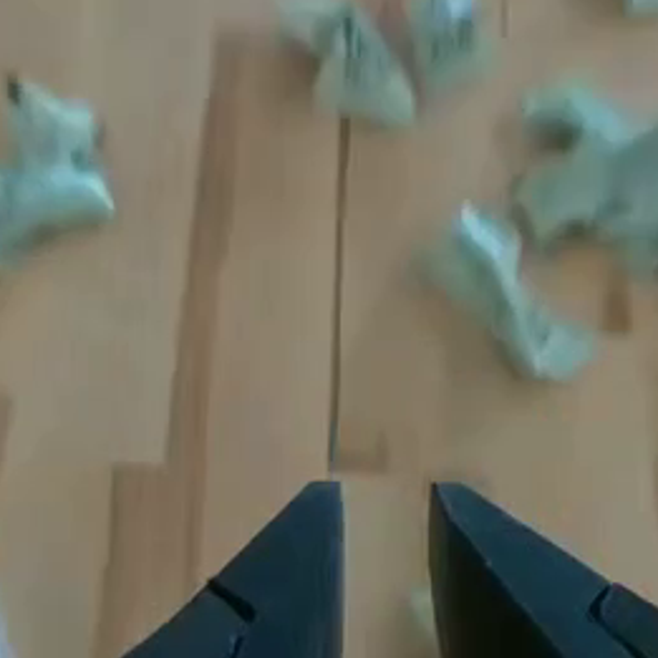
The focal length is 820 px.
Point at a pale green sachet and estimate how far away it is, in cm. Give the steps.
Location: (472, 265)
Opposite edges: (450, 232), (578, 367)
Size in the image = sqrt((578 - 450)^2 + (367 - 232)^2) = 186 px
Real size ≈ 5.3 cm
Depth = focal length * real size / size in the image = 820 * 5.3 / 186 = 23.4 cm
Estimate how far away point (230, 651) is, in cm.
6.3
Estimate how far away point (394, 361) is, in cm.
23.1
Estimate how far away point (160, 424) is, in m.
0.223
